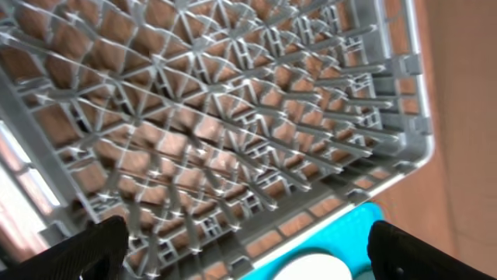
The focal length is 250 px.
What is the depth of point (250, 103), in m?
0.36
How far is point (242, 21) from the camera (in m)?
0.34
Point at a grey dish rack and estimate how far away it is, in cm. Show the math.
Position in the image: (247, 42)
Edges: (17, 139), (432, 139)
Apparent size = 432 - 17 = 415 px
Real size ≈ 52.3 cm
Distance = focal length × real size / apparent size = 250 × 52.3 / 415 = 31.5 cm
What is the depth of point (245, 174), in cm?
38.3
